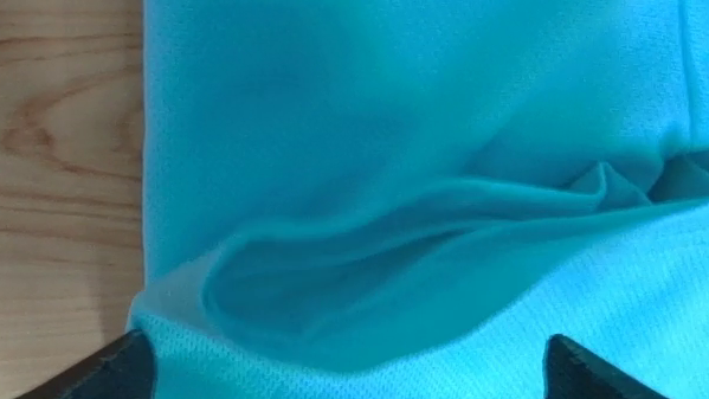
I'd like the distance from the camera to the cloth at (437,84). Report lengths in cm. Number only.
15.5
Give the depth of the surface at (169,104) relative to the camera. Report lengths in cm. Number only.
14.1
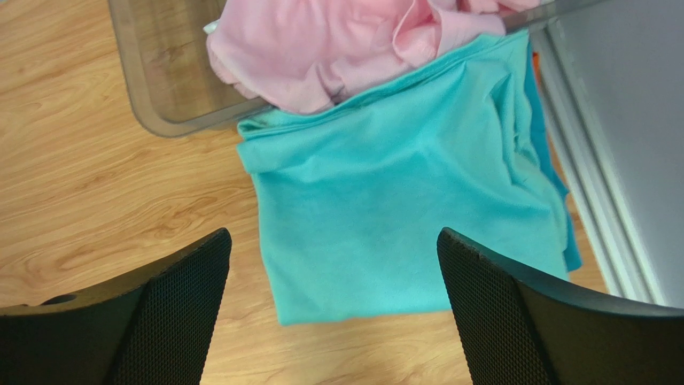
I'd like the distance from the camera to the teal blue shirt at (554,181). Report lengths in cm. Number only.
25.5
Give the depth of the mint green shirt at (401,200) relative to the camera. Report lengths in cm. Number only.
29.0
